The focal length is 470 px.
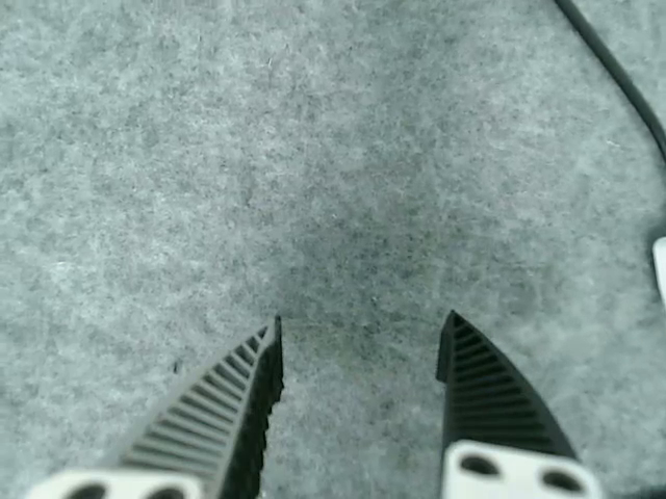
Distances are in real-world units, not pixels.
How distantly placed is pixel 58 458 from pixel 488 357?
0.136 meters

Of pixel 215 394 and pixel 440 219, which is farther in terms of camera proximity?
pixel 440 219

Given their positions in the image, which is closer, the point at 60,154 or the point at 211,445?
the point at 211,445

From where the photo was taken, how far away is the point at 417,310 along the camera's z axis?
16.2 cm

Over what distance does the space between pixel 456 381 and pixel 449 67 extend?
0.117 metres

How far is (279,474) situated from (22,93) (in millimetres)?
152

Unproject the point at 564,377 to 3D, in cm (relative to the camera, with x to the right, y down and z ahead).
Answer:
(8.1, 4.5, 16.4)

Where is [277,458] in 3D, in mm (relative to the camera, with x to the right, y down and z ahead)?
(-18, 69, 155)

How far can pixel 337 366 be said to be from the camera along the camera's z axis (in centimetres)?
15.8

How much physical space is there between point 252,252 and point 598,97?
0.137 meters

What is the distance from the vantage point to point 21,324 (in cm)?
15.1

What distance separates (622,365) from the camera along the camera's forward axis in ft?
0.544

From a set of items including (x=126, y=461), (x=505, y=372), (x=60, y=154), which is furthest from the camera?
(x=60, y=154)

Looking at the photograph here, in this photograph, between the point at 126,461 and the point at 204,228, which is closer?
the point at 126,461

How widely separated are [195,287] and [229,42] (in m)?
0.085

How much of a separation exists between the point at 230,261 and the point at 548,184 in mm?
115

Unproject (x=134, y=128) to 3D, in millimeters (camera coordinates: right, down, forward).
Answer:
(-66, -41, 158)

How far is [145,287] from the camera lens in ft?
0.508

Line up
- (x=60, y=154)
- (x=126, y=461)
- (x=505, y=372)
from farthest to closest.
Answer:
(x=60, y=154) > (x=505, y=372) > (x=126, y=461)

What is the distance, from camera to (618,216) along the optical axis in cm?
16.9

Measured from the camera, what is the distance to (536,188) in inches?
6.59

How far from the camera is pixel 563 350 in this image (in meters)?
0.165

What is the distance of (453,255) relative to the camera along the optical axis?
16.4 cm
